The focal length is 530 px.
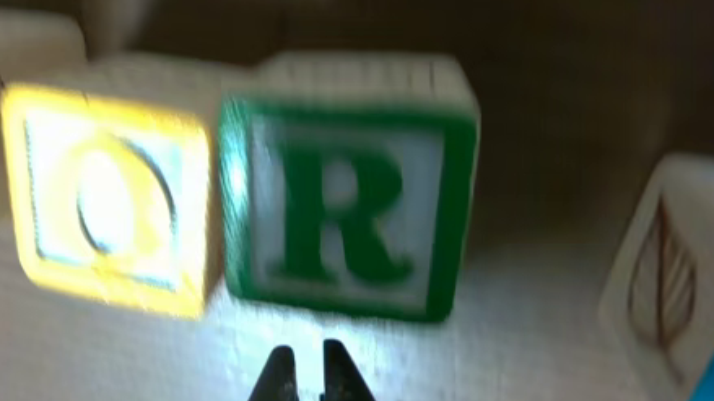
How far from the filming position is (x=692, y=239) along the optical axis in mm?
78

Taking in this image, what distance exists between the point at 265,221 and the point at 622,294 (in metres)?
0.063

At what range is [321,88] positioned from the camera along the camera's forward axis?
0.064 meters

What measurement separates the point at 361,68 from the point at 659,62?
4.4 cm

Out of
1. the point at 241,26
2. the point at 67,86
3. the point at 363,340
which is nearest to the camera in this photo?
the point at 67,86

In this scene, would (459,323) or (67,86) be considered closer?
(67,86)

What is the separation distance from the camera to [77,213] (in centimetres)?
6.8

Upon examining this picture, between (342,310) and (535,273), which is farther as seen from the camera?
(535,273)

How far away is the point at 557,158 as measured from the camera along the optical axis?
0.090 meters

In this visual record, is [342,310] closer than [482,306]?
Yes

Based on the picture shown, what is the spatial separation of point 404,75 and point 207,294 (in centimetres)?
4.1

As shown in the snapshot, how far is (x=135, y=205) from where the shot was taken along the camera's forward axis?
0.066 meters

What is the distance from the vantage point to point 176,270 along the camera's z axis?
0.228 feet

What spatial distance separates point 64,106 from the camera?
0.204 ft

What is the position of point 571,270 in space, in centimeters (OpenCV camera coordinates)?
(3.7, 1.2, 9.7)

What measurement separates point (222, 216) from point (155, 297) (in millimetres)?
16

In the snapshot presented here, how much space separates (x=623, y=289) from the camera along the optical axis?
92mm

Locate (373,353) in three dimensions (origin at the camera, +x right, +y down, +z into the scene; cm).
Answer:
(0.3, 3.1, 10.9)

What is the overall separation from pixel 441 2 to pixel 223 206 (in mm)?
46

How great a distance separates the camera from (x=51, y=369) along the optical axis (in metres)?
0.122

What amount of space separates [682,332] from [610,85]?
0.036 meters

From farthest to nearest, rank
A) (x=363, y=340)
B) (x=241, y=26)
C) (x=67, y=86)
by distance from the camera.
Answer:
(x=363, y=340), (x=241, y=26), (x=67, y=86)

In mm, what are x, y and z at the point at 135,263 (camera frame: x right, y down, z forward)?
(-31, 9, 70)
